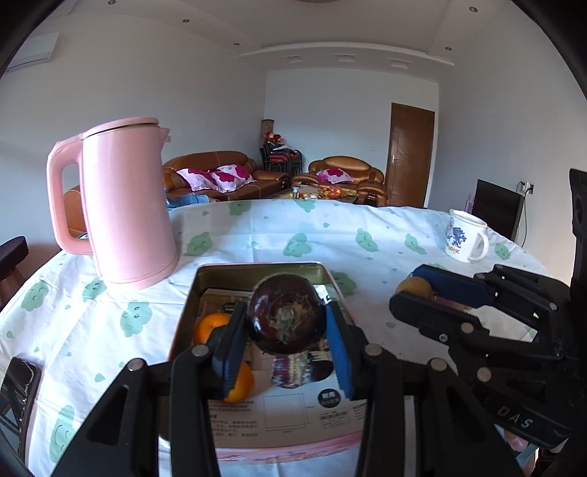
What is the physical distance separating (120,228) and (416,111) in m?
4.66

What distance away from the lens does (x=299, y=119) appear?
12.897 ft

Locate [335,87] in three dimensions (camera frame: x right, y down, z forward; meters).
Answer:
(0.925, -3.173, 3.425)

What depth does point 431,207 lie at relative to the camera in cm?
350.0

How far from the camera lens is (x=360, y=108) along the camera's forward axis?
3.45 meters

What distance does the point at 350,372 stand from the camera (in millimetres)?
69

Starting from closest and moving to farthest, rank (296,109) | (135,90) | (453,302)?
(453,302)
(135,90)
(296,109)

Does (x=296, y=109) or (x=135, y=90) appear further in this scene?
(x=296, y=109)

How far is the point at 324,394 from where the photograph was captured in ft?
0.51

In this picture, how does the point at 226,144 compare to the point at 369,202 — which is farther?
the point at 226,144

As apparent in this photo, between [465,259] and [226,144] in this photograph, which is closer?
[465,259]

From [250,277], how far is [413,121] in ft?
14.75

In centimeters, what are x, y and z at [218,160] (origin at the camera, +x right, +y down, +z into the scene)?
(-97.8, -128.0, 290.2)

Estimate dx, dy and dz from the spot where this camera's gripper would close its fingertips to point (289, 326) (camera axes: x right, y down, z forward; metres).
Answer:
(0.001, 0.000, -0.030)

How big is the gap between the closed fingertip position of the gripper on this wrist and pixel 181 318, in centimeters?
9.6

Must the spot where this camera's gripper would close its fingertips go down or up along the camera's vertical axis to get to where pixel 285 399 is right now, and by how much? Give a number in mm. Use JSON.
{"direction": "down", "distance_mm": 84}

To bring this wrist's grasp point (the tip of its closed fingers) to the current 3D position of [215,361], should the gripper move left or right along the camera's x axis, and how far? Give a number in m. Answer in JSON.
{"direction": "left", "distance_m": 0.026}

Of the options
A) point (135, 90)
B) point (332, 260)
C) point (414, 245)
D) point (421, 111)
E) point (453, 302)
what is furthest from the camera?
point (421, 111)

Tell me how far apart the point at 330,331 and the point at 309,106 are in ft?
15.34

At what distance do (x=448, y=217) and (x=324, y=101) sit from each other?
13.815 feet

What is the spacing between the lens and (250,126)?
3.81 meters

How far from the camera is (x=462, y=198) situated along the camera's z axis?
2266 millimetres

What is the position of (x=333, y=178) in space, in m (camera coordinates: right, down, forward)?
(0.716, -1.125, 3.325)

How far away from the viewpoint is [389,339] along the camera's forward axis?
0.689 ft

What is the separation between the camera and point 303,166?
4258 millimetres

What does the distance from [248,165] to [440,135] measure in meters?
3.52

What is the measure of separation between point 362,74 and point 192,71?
3.05 meters
